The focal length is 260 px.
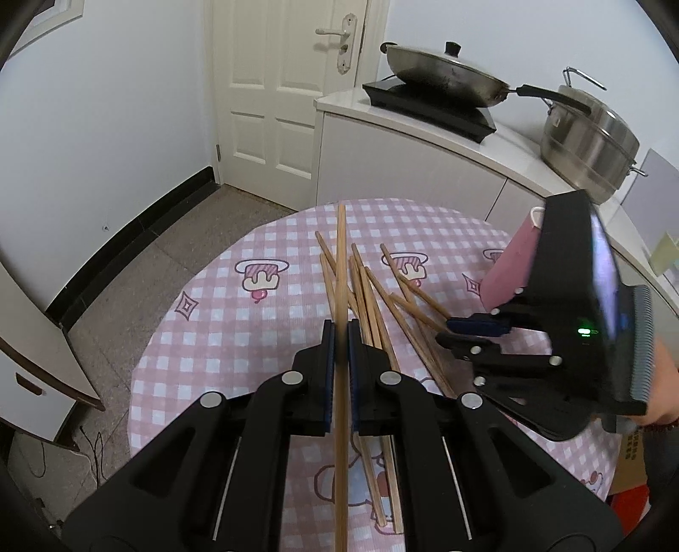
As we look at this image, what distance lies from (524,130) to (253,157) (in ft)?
4.232

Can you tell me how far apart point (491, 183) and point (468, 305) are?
0.289 m

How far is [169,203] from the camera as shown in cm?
128.3

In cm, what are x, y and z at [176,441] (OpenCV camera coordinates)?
(-4.4, 4.7, 4.7)

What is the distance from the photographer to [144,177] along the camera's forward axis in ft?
3.456

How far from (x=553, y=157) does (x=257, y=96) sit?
1.206 metres

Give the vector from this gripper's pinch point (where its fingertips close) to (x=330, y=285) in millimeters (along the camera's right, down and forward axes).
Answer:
(-10, -12, 117)

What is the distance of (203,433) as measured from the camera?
5.1 centimetres

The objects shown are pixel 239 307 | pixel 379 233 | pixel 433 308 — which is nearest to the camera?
pixel 239 307

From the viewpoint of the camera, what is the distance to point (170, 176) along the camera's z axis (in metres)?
1.218

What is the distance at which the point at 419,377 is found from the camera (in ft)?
0.642

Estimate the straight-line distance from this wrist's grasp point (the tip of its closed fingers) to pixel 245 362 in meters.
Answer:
0.105

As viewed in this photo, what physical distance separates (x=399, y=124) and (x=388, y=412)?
47.2 centimetres

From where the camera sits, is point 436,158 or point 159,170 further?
point 159,170

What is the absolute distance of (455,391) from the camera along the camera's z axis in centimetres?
18.8

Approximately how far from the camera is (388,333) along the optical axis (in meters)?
0.222

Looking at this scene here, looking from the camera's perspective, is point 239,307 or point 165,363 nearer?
point 165,363

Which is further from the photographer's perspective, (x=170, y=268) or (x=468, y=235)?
(x=170, y=268)

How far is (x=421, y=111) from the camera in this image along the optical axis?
0.433 metres

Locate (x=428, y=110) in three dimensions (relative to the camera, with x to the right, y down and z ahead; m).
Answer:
(0.167, -0.291, 0.423)

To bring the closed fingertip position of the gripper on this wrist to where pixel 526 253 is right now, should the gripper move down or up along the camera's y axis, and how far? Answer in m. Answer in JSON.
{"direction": "up", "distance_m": 0.042}

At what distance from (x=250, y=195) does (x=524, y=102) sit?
1474 millimetres

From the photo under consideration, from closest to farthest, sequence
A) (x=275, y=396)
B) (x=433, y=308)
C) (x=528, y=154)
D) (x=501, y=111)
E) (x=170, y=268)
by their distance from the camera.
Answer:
1. (x=275, y=396)
2. (x=433, y=308)
3. (x=528, y=154)
4. (x=501, y=111)
5. (x=170, y=268)

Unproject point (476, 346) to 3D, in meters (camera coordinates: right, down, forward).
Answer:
(0.099, 0.062, 0.167)

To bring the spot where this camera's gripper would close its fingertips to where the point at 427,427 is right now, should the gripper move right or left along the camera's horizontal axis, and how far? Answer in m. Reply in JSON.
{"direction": "right", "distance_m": 0.023}

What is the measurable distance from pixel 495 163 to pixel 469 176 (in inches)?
2.33

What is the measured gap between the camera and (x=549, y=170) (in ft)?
1.479
